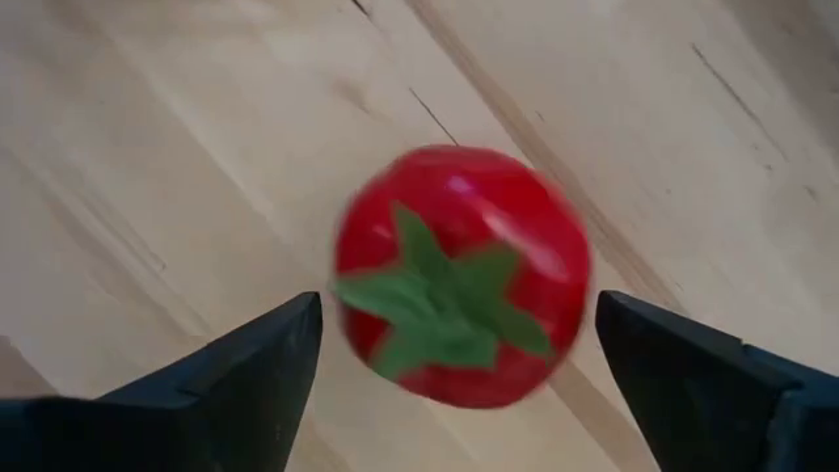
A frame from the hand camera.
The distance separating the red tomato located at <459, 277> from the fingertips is 2.1 cm.
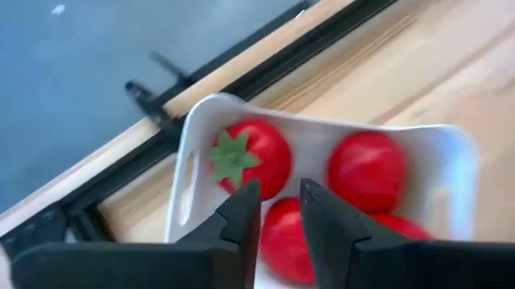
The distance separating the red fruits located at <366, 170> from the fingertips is 9.6 cm.
